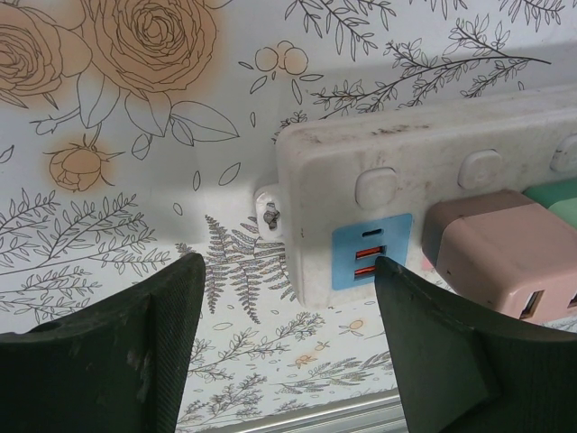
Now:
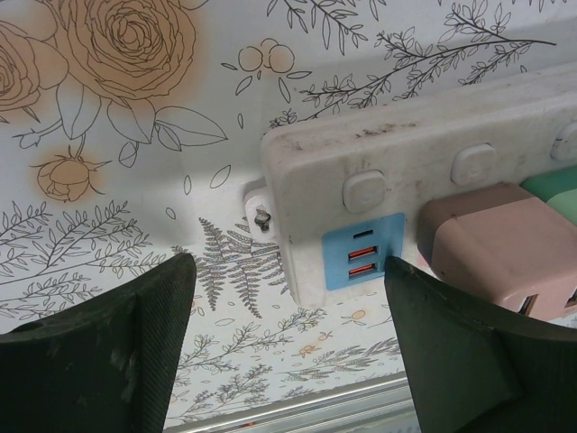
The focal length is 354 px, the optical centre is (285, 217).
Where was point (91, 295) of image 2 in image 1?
[91, 291]
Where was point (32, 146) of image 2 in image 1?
[47, 133]
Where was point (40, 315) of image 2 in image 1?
[36, 310]
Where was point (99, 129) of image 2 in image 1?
[115, 119]
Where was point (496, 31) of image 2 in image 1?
[496, 47]
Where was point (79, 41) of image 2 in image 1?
[105, 32]
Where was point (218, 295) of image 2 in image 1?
[218, 297]
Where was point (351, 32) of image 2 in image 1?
[362, 40]
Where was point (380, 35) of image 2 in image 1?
[389, 44]
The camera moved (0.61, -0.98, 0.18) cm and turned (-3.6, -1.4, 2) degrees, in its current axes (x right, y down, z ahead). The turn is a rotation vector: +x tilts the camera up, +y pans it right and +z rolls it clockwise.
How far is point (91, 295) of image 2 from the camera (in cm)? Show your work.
Match in image 1: (91, 291)
Lens distortion: small
Without the rotation = (91, 291) rotated by (3.6, 1.4, -2) degrees = (106, 274)
Disparity in y = 274 − 295 = -21 px
Pixels from centre = 274 − 217 = 57 px
Depth = (focal length × move down − pixels from centre × move ahead) / disparity = (354 × (-0.98) − 57 × 0.18) / (-21) = (-346.92 − 10.26) / (-21) = -357.18 / (-21) = 17.0 cm
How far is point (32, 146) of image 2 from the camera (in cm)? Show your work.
Match in image 1: (47, 133)
Lens distortion: small
Without the rotation = (47, 133) rotated by (3.6, 1.4, -2) degrees = (52, 119)
Disparity in y = 119 − 146 = -27 px
Pixels from centre = 119 − 217 = -98 px
Depth = (focal length × move down − pixels from centre × move ahead) / disparity = (354 × (-0.98) − (-98) × 0.18) / (-27) = (-346.92 − (-17.64)) / (-27) = -329.28 / (-27) = 12.2 cm
